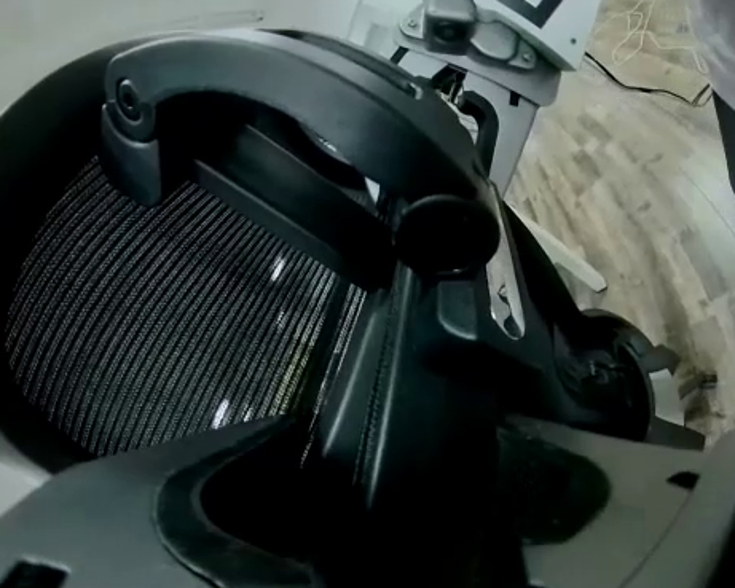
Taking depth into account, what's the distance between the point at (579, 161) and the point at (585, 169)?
0.15 m
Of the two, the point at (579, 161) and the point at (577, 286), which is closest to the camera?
The point at (577, 286)
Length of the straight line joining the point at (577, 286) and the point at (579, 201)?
0.72 m
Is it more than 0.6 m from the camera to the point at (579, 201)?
Yep
